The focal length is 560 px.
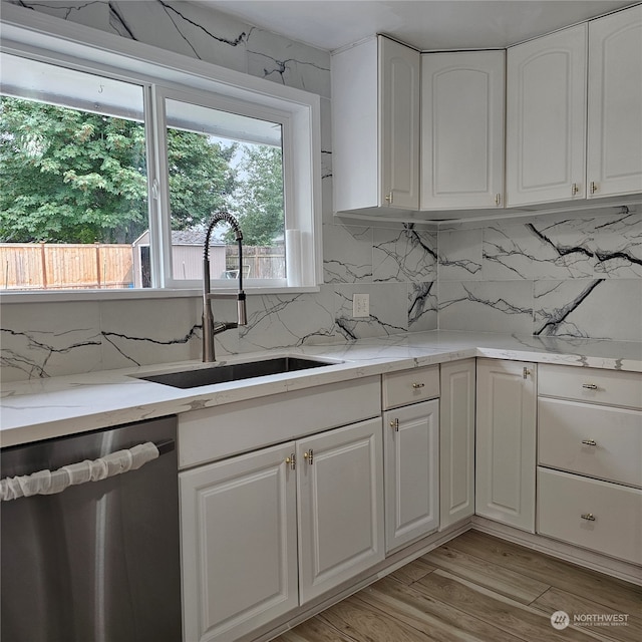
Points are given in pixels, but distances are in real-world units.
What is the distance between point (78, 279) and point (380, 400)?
3.88ft

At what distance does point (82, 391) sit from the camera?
161 centimetres

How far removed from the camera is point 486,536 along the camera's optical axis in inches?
101

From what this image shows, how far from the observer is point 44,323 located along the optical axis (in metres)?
1.83

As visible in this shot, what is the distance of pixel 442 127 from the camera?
8.70ft

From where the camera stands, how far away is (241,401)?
1.68 m

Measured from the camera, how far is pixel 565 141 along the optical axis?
7.99ft

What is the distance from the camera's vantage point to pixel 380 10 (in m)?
2.23

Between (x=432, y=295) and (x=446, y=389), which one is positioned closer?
(x=446, y=389)

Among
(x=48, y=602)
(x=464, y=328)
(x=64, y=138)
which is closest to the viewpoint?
(x=48, y=602)

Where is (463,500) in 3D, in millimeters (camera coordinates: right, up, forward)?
(641, -802, 2521)

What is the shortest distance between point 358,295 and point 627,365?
1.25 meters

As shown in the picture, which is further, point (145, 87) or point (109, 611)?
point (145, 87)

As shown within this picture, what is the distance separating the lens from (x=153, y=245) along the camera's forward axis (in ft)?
7.16

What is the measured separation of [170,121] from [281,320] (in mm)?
937

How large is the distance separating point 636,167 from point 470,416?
1.23 meters

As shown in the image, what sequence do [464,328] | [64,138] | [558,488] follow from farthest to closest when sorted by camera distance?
[464,328] → [558,488] → [64,138]

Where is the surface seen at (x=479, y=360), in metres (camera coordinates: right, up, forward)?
(0.71, -0.18, 2.53)

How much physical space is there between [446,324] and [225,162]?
162 cm

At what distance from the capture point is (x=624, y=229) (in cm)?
260

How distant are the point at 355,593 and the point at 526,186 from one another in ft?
6.19

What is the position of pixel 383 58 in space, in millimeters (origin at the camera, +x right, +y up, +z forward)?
(275, 1149, 2465)

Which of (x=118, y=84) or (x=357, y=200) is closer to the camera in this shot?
(x=118, y=84)
